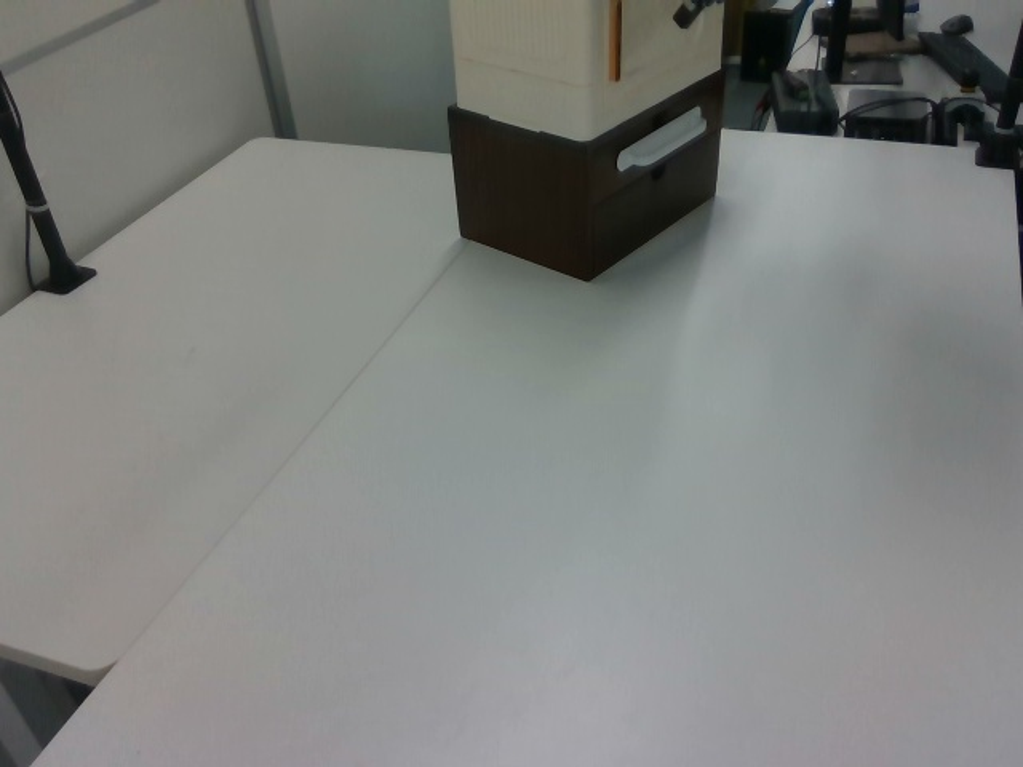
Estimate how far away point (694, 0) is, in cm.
121.1
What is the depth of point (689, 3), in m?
1.24
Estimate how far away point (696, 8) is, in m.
1.24
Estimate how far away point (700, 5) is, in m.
1.23
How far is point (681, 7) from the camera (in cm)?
124.2
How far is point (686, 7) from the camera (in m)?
1.24
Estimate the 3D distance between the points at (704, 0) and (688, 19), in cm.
3.3
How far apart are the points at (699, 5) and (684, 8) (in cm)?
1.9
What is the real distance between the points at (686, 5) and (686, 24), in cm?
2.7
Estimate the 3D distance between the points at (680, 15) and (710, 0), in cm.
4.1
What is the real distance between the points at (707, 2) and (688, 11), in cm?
2.6
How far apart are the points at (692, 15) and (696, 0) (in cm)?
3.1
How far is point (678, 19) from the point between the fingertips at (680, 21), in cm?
0.7
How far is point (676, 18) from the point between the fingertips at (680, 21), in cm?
0.8
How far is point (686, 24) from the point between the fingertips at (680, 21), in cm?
1.2
